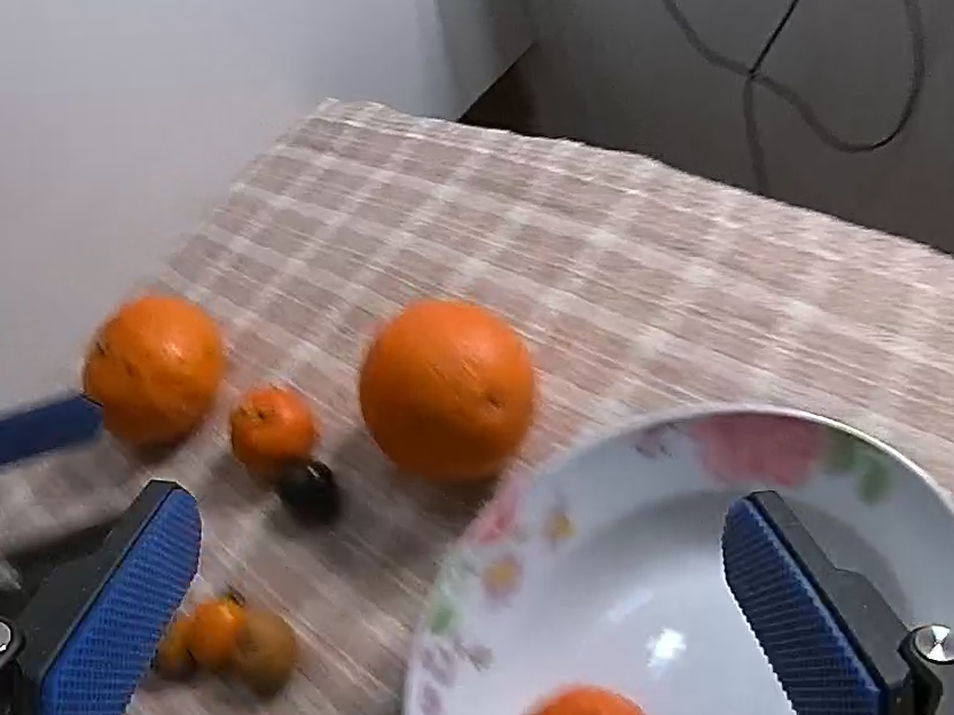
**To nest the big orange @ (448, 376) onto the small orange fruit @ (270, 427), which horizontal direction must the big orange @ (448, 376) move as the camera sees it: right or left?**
Left.

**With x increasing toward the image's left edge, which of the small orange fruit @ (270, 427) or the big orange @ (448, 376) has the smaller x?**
The big orange.

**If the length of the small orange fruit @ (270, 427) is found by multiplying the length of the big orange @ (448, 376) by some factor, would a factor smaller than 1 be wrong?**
No.

